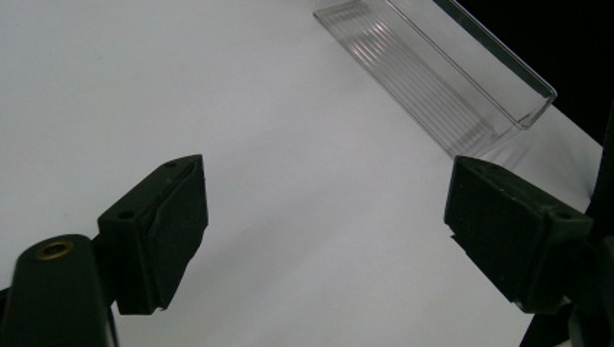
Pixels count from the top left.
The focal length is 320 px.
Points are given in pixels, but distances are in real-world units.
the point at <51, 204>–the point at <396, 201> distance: 254 millimeters
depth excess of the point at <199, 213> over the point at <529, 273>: 21 millimeters
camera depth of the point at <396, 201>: 280 millimeters
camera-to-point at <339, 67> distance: 346 millimeters
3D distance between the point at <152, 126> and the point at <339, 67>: 203 millimeters
